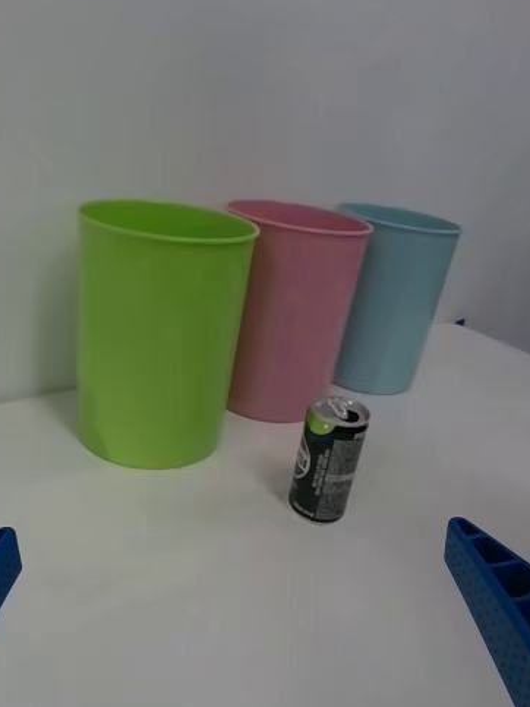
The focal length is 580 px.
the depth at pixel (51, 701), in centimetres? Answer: It's 30.2 cm away.
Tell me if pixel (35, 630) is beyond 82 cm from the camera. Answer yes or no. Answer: No.
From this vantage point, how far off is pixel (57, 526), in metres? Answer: Estimated at 0.423 m.
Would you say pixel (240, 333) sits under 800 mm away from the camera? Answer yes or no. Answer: Yes.
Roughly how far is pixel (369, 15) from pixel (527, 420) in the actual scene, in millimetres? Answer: 513 mm
